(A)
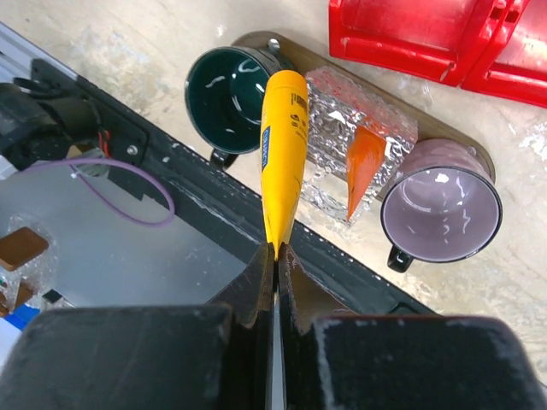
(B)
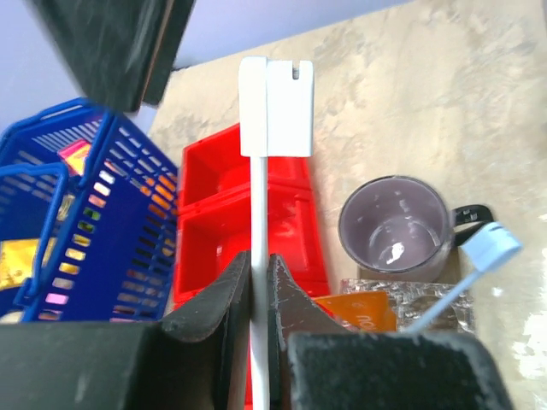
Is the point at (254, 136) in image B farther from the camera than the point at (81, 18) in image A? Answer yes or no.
no
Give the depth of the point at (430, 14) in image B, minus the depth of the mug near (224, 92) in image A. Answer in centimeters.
15.7
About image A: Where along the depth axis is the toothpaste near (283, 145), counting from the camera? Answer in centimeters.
16.8
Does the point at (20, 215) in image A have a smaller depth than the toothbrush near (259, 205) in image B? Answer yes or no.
no
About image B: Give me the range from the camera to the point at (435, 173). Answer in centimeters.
39.4
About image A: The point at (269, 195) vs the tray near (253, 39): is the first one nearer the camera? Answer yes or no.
yes
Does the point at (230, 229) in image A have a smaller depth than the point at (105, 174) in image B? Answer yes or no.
no
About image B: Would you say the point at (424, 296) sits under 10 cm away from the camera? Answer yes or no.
no
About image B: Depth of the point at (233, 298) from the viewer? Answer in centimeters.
9.3
